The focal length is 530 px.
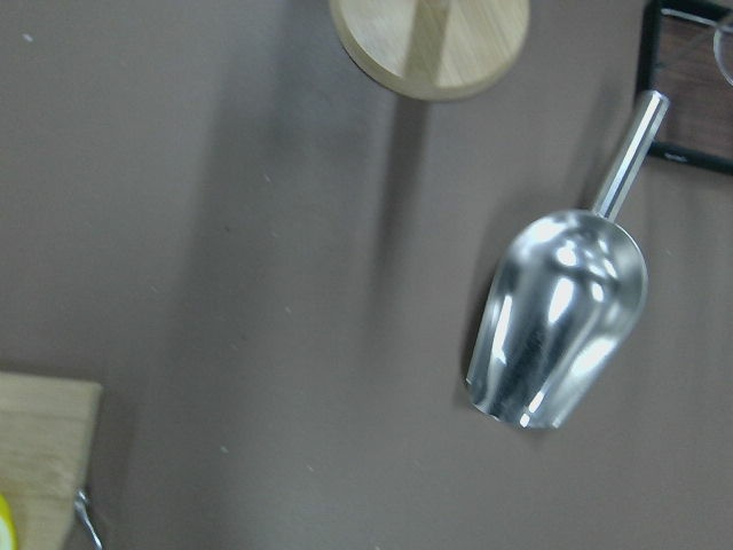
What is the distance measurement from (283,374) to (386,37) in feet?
0.805

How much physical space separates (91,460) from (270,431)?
0.108m

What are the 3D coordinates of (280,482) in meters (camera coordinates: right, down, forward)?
(-0.056, 0.133, 0.335)

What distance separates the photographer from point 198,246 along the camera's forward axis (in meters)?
0.346

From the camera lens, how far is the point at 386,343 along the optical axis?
1.169ft

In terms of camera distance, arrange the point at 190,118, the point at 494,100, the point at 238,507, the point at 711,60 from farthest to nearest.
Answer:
the point at 711,60
the point at 494,100
the point at 190,118
the point at 238,507

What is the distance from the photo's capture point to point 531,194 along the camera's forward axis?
386mm

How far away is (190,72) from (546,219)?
0.844ft

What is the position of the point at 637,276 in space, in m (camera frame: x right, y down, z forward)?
(0.177, 0.002, 0.348)

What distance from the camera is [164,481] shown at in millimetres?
325

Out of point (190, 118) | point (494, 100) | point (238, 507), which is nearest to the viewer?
point (238, 507)

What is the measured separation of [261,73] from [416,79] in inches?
4.27

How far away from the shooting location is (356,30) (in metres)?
0.373

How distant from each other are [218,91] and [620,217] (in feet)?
0.997

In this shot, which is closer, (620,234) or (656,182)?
(620,234)

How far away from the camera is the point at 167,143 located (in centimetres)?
35.2

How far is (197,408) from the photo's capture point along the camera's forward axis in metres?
0.333

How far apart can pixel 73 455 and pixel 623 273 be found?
0.355 meters

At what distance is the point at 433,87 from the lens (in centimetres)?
37.8

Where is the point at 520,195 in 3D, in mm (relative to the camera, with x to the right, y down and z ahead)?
(111, -57, 385)

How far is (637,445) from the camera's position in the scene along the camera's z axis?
37.3 centimetres

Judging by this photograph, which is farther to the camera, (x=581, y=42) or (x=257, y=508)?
(x=581, y=42)

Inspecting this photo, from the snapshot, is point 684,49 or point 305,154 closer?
point 305,154
